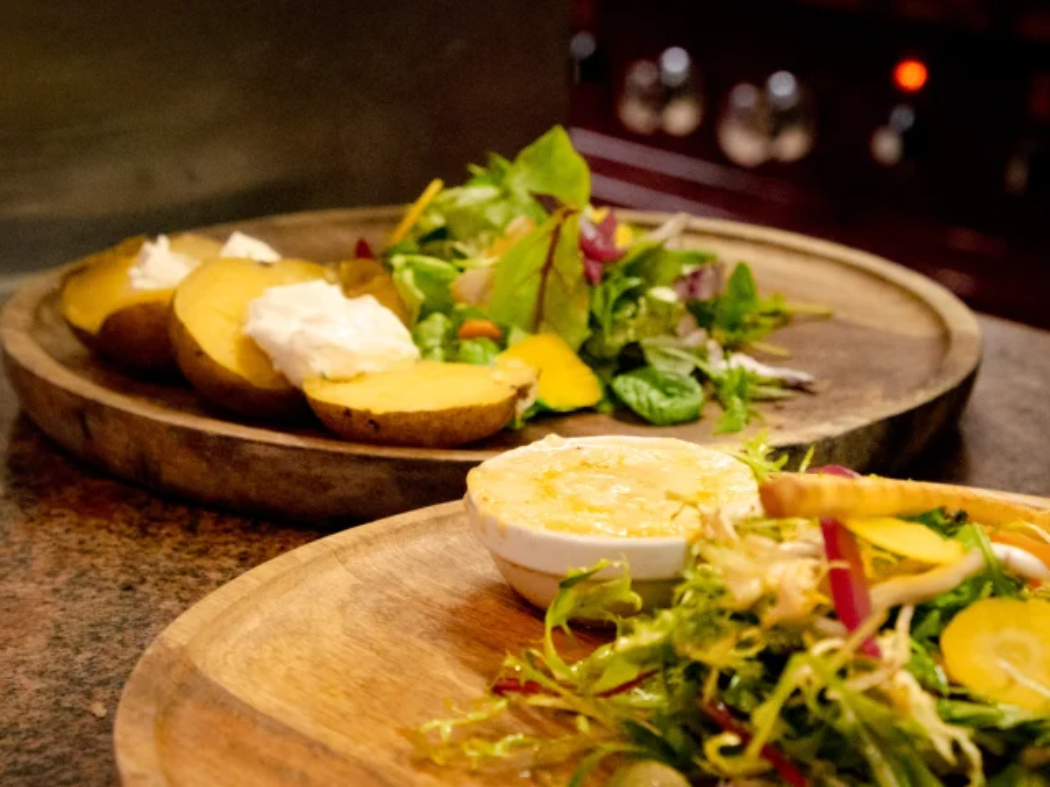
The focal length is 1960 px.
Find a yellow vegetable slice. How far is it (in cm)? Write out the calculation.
Pixel: (906, 538)
Endpoints: (842, 520), (962, 554)
Apparent size = √((962 - 842)² + (554 - 520)²) = 125 px
Physical size ≈ 2.9 cm
Depth = focal length · physical size / apparent size = 1960 · 2.9 / 125 = 45.5 cm
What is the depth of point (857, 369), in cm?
72.1
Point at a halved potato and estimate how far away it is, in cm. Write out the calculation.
Pixel: (420, 404)
Endpoints: (314, 410), (527, 395)
Apparent size = √((527 - 314)² + (410 - 395)²) = 214 px
Physical size ≈ 6.7 cm
Depth = focal length · physical size / apparent size = 1960 · 6.7 / 214 = 61.4 cm
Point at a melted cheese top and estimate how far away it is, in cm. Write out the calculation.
Pixel: (612, 486)
Endpoints: (468, 486), (757, 489)
Apparent size = √((757 - 468)² + (489 - 486)²) = 289 px
Physical size ≈ 7.5 cm
Depth = focal length · physical size / apparent size = 1960 · 7.5 / 289 = 50.9 cm
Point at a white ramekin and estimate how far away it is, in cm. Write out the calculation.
Pixel: (576, 551)
Endpoints: (483, 545), (680, 573)
Apparent size = √((680 - 483)² + (573 - 545)²) = 199 px
Physical size ≈ 5.0 cm
Depth = focal length · physical size / apparent size = 1960 · 5.0 / 199 = 49.2 cm
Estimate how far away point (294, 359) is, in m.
0.627
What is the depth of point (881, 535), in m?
0.459
